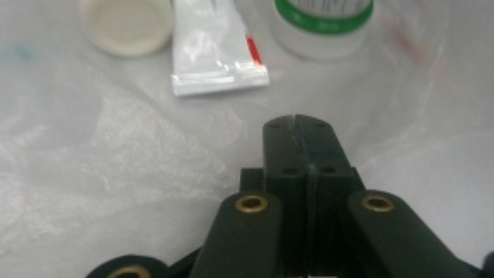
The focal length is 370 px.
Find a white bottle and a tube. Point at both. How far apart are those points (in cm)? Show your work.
White bottle: at (125, 11), depth ≈ 13.0 cm
Tube: at (212, 36), depth ≈ 14.3 cm
Difference across the image ≈ 2.9 cm
Depth difference = 14.3 − 13.0 = 1.3 cm
Straight-line distance = √(difference across the image² + depth difference²) = √(2.9² + 1.3²) = 3.2 cm
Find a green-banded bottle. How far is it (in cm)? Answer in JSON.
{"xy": [326, 7], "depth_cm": 13.3}
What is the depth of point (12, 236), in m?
0.103
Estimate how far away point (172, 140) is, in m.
0.123
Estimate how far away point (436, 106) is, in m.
0.140
